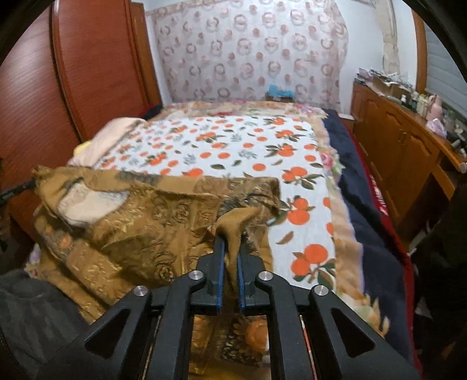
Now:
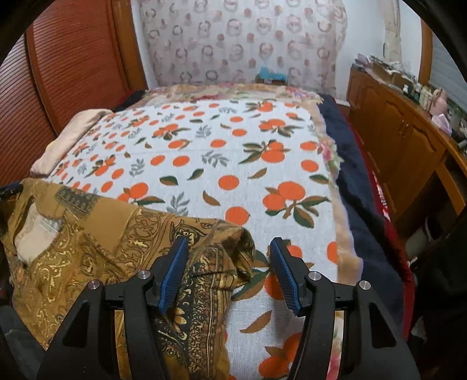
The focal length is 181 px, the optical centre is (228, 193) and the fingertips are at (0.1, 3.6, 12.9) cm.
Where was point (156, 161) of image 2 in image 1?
[204, 155]
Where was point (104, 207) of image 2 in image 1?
[171, 180]
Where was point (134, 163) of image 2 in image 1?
[185, 156]
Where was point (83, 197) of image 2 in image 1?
[148, 176]
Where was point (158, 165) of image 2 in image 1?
[206, 158]
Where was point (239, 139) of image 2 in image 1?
[262, 143]
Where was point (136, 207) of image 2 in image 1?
[201, 178]
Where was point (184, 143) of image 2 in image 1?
[223, 145]
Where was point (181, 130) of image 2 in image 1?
[219, 137]
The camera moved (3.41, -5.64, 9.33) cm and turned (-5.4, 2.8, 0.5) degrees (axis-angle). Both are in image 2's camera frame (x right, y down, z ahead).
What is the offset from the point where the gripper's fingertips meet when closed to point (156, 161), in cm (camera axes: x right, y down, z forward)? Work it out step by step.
In image 1: (204, 155)
Lens distortion: too large to triangulate
Depth ≈ 21.9 cm
Right of the camera ≈ -9.4 cm
Down from the camera ≈ -4.3 cm
Offset = (right, down, depth) - fingertips = (-9.4, -4.3, 21.9) - (0.1, 3.6, 12.9) = (-9.5, -7.9, 9.0) cm
If I closed now, would that point be between the fingertips? no
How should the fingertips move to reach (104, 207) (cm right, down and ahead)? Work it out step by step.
In image 1: (171, 180)
Lens distortion: too large to triangulate
Depth ≈ 15.9 cm
Right of the camera ≈ -13.2 cm
Down from the camera ≈ 1.4 cm
Offset = (right, down, depth) - fingertips = (-13.2, 1.4, 15.9) - (0.1, 3.6, 12.9) = (-13.3, -2.2, 3.0) cm
If I closed now, would that point be between the fingertips? no
